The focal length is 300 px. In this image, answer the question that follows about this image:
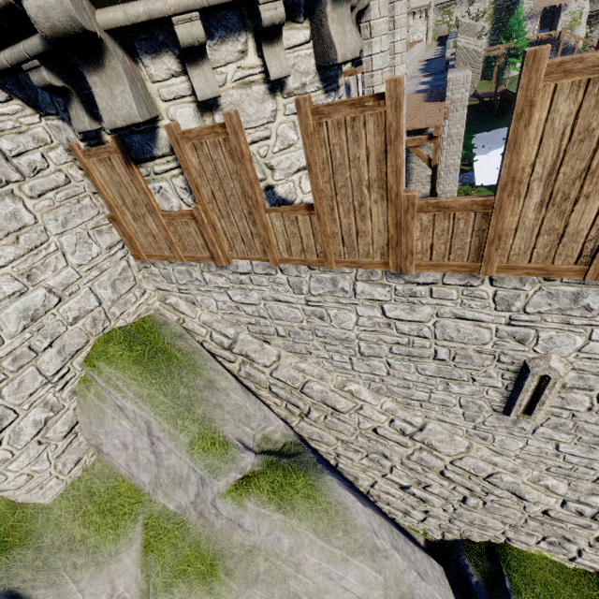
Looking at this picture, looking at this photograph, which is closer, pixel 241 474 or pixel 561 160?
pixel 561 160

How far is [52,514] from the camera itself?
5.32 meters

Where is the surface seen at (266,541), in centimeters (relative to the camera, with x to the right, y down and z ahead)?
(-61, 443, 548)

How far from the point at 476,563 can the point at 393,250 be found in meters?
9.16

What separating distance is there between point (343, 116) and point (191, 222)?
2993 millimetres

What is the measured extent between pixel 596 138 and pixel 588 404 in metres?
4.03

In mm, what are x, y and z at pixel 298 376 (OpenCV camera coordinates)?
(-31, 1722, 6680)

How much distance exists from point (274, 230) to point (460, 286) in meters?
2.71

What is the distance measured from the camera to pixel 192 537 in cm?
555

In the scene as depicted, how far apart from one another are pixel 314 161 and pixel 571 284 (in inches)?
131

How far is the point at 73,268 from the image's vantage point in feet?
17.2

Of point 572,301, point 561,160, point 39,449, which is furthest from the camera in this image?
point 39,449

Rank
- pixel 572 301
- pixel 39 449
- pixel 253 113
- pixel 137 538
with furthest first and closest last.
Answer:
pixel 137 538 → pixel 39 449 → pixel 253 113 → pixel 572 301

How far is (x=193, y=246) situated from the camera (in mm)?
5379

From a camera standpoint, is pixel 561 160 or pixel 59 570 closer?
pixel 561 160

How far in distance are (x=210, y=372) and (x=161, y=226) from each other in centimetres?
306

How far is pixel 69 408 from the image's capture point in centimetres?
537

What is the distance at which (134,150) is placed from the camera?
4453 mm

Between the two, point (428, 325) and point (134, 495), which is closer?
point (428, 325)

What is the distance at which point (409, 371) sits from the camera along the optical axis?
554 centimetres

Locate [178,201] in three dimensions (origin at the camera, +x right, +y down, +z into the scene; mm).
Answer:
(-1979, -1597, 4891)

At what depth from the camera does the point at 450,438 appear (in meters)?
6.35

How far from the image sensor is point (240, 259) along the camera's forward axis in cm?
518
